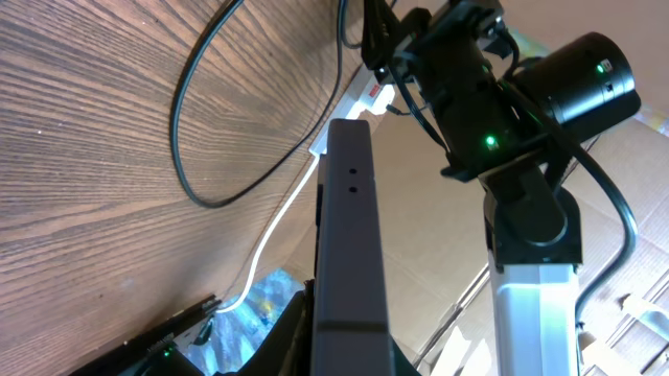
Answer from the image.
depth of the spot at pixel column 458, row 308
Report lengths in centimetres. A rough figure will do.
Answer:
Estimated at 87 cm.
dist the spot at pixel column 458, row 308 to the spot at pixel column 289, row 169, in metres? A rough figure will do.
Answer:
Estimated: 0.63 m.
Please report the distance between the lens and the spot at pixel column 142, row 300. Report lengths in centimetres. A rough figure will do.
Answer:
About 35 cm from the camera.
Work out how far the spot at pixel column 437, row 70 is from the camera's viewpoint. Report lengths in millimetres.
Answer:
It's about 270 mm away.
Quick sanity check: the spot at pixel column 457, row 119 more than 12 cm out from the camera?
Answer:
yes
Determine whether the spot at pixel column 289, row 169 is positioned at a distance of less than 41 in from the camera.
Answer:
yes
